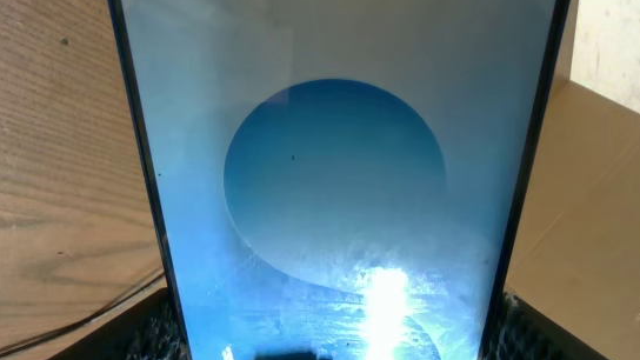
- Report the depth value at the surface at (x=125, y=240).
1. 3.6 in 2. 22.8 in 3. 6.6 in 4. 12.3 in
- 4.
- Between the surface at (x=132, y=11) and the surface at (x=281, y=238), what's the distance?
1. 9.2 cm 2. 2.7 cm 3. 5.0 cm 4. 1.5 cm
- 3.
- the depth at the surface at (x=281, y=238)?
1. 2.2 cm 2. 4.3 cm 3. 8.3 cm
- 3.
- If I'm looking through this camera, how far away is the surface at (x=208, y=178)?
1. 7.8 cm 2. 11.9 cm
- 1.
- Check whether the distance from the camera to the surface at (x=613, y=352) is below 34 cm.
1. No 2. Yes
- 1.
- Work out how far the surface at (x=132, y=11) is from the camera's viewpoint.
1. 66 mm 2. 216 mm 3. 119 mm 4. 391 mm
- 1.
